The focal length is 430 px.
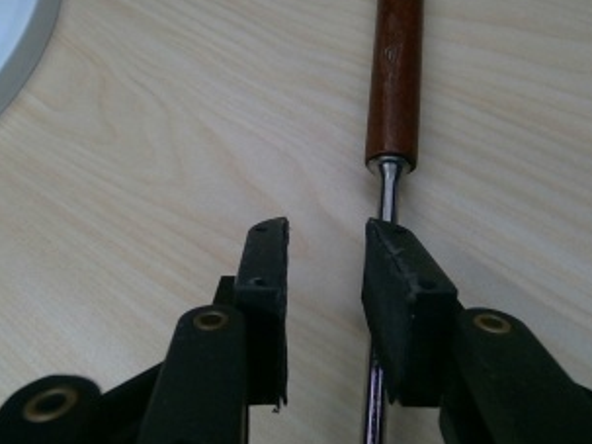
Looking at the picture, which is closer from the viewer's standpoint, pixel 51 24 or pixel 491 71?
pixel 491 71

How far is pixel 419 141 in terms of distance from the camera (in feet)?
0.518

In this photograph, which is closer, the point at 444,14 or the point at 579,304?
the point at 579,304

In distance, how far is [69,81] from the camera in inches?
7.44

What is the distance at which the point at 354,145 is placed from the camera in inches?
6.32

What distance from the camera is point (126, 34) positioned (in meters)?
0.194

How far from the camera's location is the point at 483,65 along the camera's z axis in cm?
16.5

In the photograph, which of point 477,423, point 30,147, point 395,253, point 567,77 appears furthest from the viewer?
point 30,147

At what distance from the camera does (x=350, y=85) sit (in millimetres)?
170

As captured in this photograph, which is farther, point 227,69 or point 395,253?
point 227,69

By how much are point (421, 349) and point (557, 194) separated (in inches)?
4.14

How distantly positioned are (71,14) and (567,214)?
231mm

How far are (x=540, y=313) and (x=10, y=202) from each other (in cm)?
20.1

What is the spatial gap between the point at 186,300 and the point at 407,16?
130mm

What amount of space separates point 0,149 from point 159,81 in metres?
0.076

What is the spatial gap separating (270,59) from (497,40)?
9.0cm

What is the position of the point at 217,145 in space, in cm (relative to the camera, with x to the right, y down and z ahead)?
(-3.1, -3.0, 16.8)

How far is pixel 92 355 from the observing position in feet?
0.482

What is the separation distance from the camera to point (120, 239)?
160 mm

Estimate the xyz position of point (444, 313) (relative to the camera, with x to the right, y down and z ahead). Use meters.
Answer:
(0.024, 0.015, 0.069)

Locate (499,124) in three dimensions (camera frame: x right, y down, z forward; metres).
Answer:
(0.074, -0.036, 0.156)

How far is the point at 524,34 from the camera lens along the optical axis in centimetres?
16.7

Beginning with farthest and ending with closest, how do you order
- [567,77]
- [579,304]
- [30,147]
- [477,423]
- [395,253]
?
[30,147] → [567,77] → [579,304] → [395,253] → [477,423]
